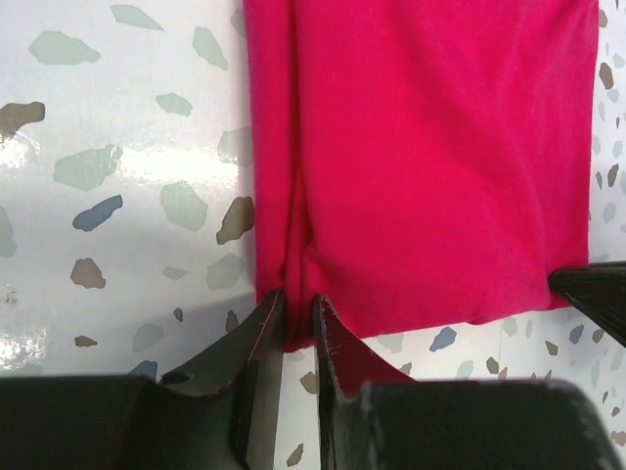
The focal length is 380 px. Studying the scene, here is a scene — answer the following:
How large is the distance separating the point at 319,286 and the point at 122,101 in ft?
0.315

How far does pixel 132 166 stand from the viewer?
12.6 cm

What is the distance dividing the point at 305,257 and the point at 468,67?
0.119m

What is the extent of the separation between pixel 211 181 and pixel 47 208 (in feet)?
0.167

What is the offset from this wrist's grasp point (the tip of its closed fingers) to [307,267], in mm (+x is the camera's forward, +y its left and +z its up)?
(4, -4, 13)

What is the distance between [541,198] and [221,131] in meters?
0.184

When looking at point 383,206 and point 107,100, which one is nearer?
point 107,100

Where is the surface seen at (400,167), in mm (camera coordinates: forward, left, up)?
(167, -36, 31)

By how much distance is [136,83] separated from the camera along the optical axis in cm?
12.5

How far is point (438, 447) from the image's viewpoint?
30 mm

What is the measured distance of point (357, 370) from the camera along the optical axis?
0.078 m

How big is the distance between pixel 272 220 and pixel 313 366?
66 mm

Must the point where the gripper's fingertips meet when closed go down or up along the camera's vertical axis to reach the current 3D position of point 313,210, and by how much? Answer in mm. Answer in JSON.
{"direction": "up", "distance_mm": 35}

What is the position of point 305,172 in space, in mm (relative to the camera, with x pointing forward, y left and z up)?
(148, 5, 25)

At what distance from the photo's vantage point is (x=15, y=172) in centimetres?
11.1

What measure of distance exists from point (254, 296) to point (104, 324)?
0.172 ft

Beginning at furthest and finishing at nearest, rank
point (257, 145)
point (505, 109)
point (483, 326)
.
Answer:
point (483, 326) → point (505, 109) → point (257, 145)

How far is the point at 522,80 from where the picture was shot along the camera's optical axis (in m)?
0.204

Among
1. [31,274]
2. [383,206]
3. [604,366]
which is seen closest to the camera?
[31,274]

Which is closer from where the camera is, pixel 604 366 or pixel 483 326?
pixel 483 326

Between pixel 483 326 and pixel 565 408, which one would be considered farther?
pixel 483 326

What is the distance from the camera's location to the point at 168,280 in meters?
0.133

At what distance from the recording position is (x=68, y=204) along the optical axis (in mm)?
118

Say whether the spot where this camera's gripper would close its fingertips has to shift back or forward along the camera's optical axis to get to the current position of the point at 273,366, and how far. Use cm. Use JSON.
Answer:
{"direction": "back", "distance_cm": 5.5}

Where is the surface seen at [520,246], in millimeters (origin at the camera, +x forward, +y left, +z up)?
(205, -109, -4)

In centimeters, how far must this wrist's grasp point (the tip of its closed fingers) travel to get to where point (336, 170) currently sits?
5.3

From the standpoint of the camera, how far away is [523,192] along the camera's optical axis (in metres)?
0.196
